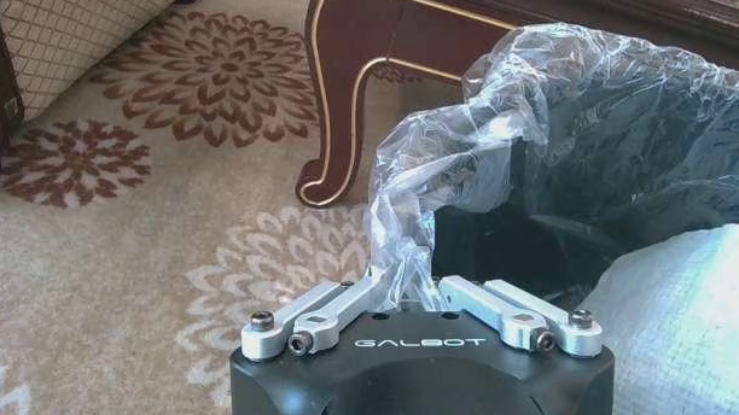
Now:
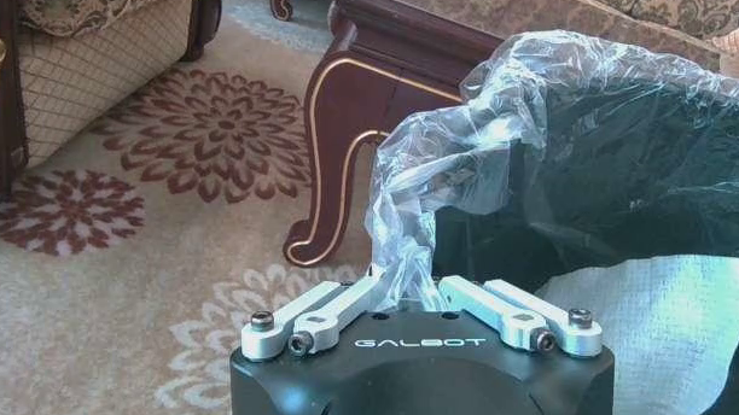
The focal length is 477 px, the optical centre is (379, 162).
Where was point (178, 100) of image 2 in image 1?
[177, 44]
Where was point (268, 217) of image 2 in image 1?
[279, 159]
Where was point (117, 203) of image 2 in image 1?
[122, 152]
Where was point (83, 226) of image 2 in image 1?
[90, 177]
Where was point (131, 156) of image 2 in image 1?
[132, 104]
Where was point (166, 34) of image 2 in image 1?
out of view
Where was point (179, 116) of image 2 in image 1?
[179, 61]
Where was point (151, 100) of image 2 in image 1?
[149, 46]
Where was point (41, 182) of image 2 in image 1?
[43, 135]
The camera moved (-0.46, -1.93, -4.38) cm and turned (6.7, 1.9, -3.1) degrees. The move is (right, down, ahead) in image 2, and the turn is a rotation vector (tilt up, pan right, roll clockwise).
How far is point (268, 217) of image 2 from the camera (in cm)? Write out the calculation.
In image 1: (279, 159)
Lens distortion: small
With the camera's turn undone = (279, 159) rotated by (-6.7, -1.9, 3.1) degrees = (261, 209)
Parallax in y = 209 − 217 = -8 px, too small to triangulate
Depth ≈ 93.9 cm
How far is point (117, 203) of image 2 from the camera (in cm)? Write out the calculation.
In image 1: (122, 152)
Lens distortion: small
With the camera's turn undone = (122, 152) rotated by (-6.7, -1.9, 3.1) degrees = (100, 194)
Parallax in x = 100 − 117 = -17 px
Pixels from centre = 100 − 379 = -279 px
Depth = (focal length × move right − pixels from centre × move ahead) / parallax = (477 × (-0.46) − (-279) × (-4.38)) / (-17) = (-219.42 − 1222.02) / (-17) = -1441.44 / (-17) = 84.8 cm
